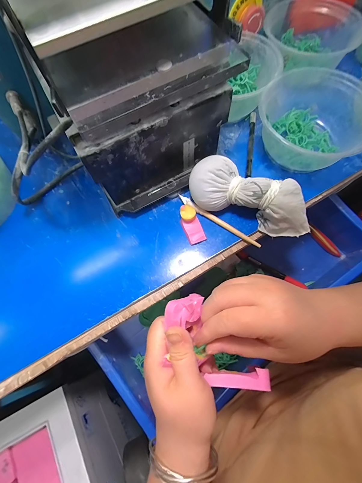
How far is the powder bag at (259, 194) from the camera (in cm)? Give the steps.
Edges: (189, 178), (307, 218)
Real size across the line of sight ≈ 14.7 cm
Size in pixels = √((307 - 189)² + (218 - 178)²) = 125 px
Focal length ≈ 220 px
Distance from the camera = focal length · real size / size in pixels = 220 · 14.7 / 125 = 25.9 cm
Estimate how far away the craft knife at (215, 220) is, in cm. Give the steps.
Edges: (178, 196), (258, 247)
Real size across the line of sight ≈ 11.8 cm
Size in pixels = √((258 - 178)² + (247 - 196)²) = 95 px
Distance from the camera = focal length · real size / size in pixels = 220 · 11.8 / 95 = 27.3 cm
